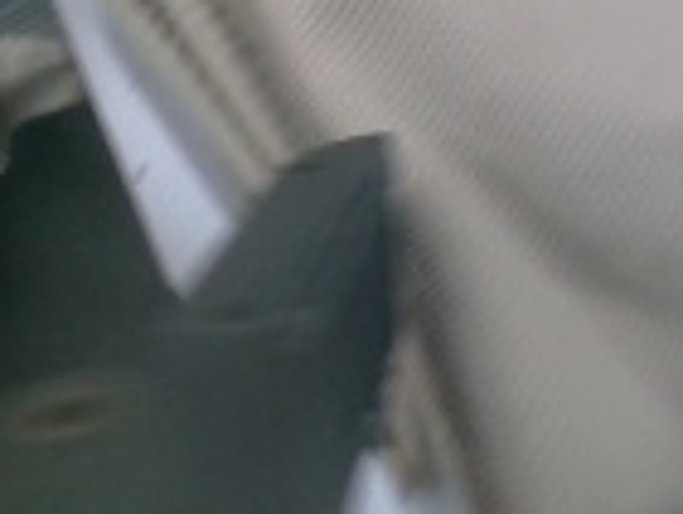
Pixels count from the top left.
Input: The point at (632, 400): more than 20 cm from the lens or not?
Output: nope
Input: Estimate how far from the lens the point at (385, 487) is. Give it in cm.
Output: 13.3 cm from the camera.
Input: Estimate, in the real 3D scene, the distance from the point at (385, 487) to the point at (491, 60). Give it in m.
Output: I'd say 0.054 m.
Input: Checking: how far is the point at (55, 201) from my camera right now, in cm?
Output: Close to 33.7 cm.
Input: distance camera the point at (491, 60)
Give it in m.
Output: Its depth is about 0.113 m.
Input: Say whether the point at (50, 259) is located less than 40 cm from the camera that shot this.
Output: yep
